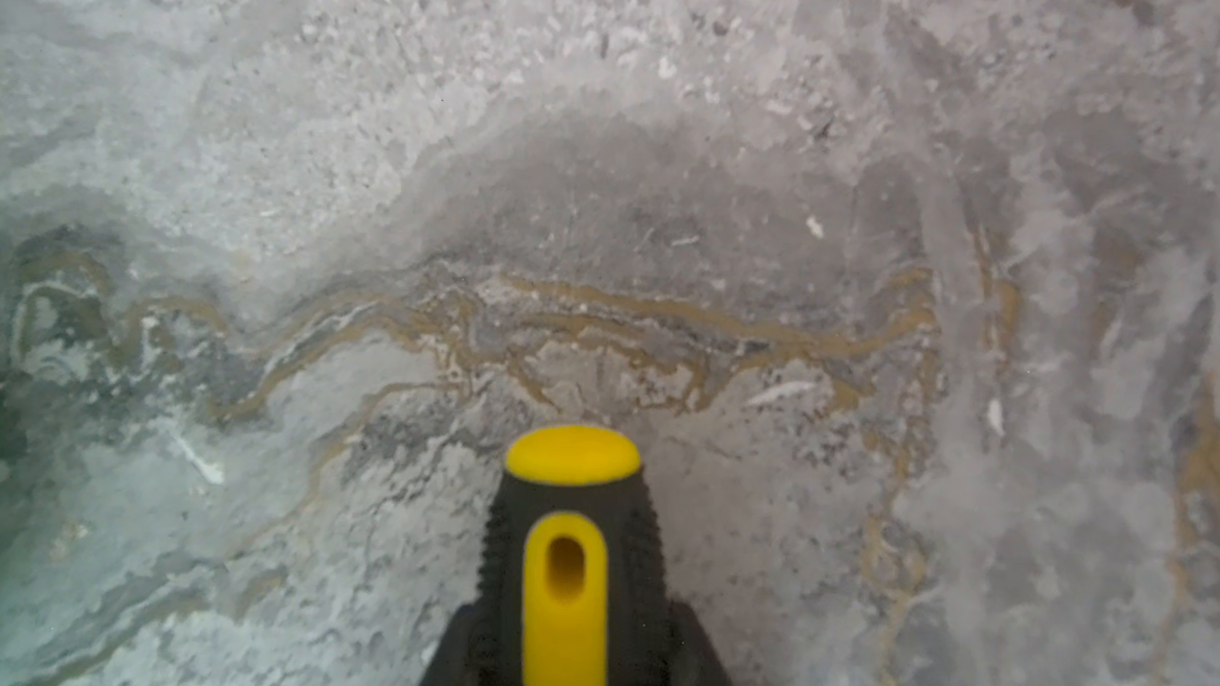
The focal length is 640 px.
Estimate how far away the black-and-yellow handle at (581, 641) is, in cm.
7.8
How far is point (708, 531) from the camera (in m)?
0.10
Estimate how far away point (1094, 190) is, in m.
0.10
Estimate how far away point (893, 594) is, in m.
0.10
